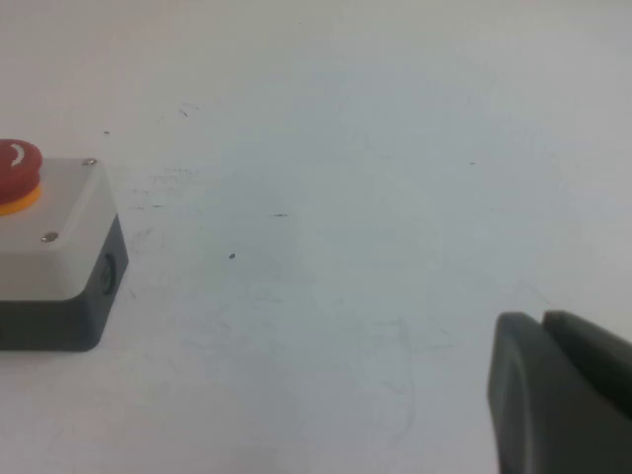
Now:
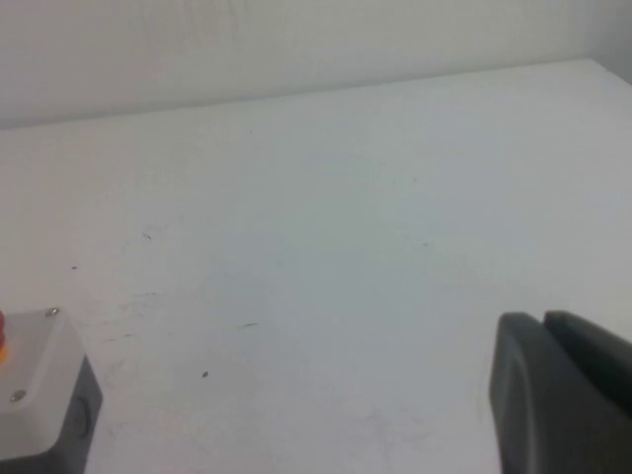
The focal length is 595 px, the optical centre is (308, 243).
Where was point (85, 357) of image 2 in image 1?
[116, 217]
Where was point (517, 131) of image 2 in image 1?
[584, 65]
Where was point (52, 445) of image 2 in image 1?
[78, 294]
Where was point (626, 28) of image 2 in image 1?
out of view
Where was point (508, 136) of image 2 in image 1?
[573, 69]
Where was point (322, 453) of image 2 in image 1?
[343, 347]
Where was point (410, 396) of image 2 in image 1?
[438, 308]
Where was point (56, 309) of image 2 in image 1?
[93, 160]
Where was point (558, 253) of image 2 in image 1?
[610, 193]
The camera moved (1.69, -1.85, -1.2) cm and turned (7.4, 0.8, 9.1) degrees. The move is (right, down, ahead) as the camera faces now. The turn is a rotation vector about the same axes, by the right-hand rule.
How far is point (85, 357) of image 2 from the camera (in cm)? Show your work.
Same point in image 1: (116, 217)
Lens distortion: small
Without the rotation = (116, 217) rotated by (-7.4, -0.8, -9.1) degrees = (110, 325)
Disparity in y = 325 − 357 = -32 px
Pixels from centre = 325 − 243 = 82 px
Depth = (focal length × move down − pixels from centre × move ahead) / disparity = (595 × (-1.85) − 82 × (-1.2)) / (-32) = (-1100.75 − (-98.4)) / (-32) = -1002.35 / (-32) = 31.3 cm
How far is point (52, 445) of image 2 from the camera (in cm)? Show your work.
Same point in image 1: (78, 294)
Lens distortion: small
Without the rotation = (78, 294) rotated by (-7.4, -0.8, -9.1) degrees = (80, 411)
Disparity in y = 411 − 445 = -34 px
Pixels from centre = 411 − 243 = 168 px
Depth = (focal length × move down − pixels from centre × move ahead) / disparity = (595 × (-1.85) − 168 × (-1.2)) / (-34) = (-1100.75 − (-201.6)) / (-34) = -899.15 / (-34) = 26.4 cm
